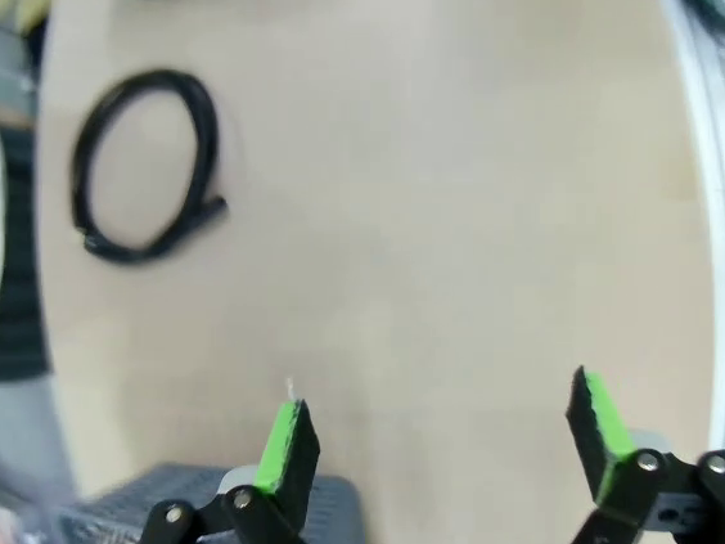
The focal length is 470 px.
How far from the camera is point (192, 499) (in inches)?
11.79

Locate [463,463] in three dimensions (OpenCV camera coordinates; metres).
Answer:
(0.074, 0.140, 0.317)

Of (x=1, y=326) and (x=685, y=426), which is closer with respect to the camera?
(x=685, y=426)

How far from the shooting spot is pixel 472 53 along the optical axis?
0.306 m

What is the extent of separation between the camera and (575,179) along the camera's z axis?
294 millimetres

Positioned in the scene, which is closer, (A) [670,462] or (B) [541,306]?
(A) [670,462]

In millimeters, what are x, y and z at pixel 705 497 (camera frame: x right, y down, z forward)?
(74, 48, 73)

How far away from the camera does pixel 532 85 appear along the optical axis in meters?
0.298

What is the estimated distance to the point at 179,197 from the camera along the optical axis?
1.181 feet

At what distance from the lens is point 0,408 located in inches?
67.12

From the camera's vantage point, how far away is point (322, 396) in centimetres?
33.9

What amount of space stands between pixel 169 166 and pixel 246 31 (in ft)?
0.425

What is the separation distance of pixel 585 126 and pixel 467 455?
0.823 ft

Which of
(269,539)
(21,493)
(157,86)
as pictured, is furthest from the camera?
(21,493)

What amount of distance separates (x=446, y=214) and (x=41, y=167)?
0.409 m

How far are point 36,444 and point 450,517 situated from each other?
6.959 ft

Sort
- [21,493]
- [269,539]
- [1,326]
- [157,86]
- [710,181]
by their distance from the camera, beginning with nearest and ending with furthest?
[269,539] → [710,181] → [157,86] → [1,326] → [21,493]

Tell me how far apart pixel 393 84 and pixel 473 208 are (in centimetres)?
10.7

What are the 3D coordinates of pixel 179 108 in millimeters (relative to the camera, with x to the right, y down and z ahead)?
(-155, -139, 359)

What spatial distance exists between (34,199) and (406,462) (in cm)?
47.5

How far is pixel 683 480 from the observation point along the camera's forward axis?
0.264 feet

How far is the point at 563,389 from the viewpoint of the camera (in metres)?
0.300

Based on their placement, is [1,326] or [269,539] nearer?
[269,539]
